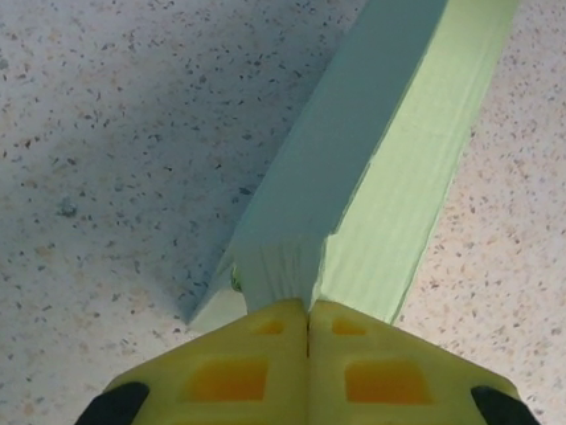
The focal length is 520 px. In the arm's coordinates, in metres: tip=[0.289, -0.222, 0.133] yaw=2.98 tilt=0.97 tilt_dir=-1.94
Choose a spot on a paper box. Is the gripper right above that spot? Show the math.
Paper box: pixel (407, 155)
Going straight down, the gripper lands at: (215, 364)
Offset right in the picture ≈ 0.032 m
Offset up in the picture ≈ 0.047 m
Picture right, in the arm's axes = (cos(yaw), sin(yaw)) = (cos(2.98), sin(2.98)) = (-0.987, 0.161)
Picture up, in the arm's axes = (-sin(yaw), cos(yaw)) = (-0.161, -0.987)
Move = offset right · picture right + offset up · picture up = 0.032 · (-0.987, 0.161) + 0.047 · (-0.161, -0.987) = (-0.039, -0.041) m
Target = tip + move = (0.289, -0.222) + (-0.039, -0.041) = (0.250, -0.263) m
Distance to move = √((-0.039)² + (-0.041)²) = 0.057 m
Lined up (within 0.02 m)? 0.057 ≥ 0.02, so no
